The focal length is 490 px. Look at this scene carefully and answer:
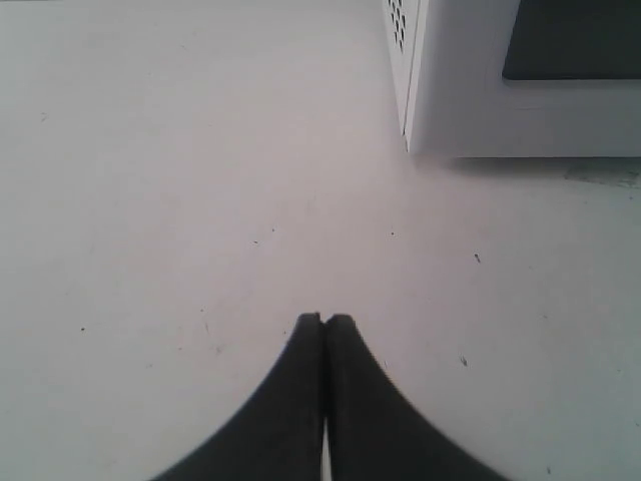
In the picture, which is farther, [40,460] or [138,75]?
[138,75]

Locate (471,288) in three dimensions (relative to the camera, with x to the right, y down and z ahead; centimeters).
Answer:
(9.4, 4.3, 30.4)

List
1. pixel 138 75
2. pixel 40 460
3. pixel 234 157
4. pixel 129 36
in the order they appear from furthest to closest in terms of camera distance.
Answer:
pixel 129 36, pixel 138 75, pixel 234 157, pixel 40 460

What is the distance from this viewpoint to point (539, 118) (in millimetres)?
345

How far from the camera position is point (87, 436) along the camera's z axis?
238mm

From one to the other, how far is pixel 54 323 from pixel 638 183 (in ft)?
1.361

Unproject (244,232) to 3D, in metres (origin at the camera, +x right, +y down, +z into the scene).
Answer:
(-0.051, 0.010, 0.343)

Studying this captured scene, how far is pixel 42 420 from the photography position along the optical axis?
244 millimetres

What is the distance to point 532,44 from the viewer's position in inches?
12.39

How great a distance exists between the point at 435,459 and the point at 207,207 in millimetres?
317

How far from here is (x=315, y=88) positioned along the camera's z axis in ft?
1.622

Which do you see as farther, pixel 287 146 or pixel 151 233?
pixel 287 146

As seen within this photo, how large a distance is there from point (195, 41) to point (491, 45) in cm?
38.9

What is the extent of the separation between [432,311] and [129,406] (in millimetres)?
171

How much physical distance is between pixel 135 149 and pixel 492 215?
11.49 inches

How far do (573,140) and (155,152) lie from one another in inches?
12.78

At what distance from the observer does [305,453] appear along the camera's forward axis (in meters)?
0.065

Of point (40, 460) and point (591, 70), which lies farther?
point (591, 70)

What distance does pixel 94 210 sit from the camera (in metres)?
0.362

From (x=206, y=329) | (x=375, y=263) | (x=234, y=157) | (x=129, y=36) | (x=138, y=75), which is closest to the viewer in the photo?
(x=206, y=329)

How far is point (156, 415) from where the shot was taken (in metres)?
0.245

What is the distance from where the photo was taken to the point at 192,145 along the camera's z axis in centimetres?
42.2

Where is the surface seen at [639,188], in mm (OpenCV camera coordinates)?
(241, -22, 374)
